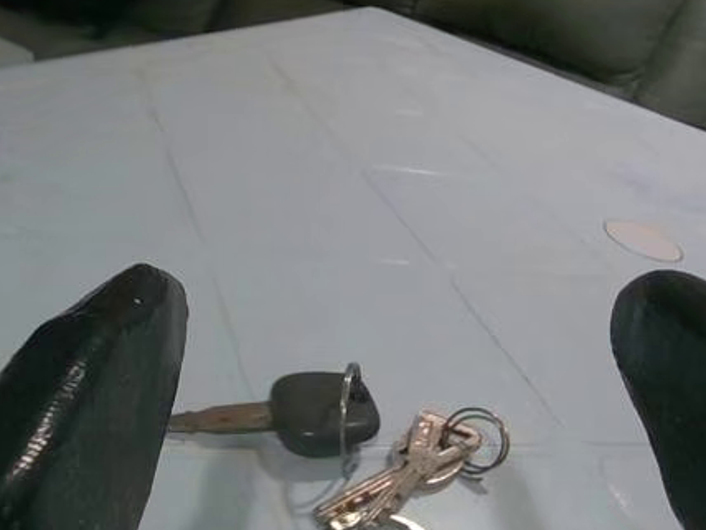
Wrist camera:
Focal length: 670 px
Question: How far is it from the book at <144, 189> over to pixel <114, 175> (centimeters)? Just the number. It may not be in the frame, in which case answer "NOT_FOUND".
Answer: NOT_FOUND

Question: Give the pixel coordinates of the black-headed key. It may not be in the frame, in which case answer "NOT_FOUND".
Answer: <312, 411>

